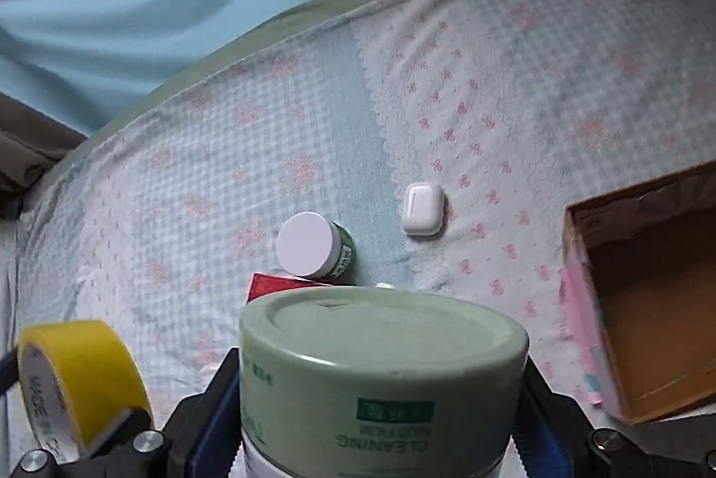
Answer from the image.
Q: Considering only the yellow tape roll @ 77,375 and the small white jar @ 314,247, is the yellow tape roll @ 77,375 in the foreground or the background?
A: The foreground
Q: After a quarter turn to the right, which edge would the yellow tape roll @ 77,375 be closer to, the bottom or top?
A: Top
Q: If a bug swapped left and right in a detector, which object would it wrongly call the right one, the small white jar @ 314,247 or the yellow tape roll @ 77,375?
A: The yellow tape roll
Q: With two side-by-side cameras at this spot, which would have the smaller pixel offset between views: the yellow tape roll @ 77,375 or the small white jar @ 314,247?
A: The small white jar
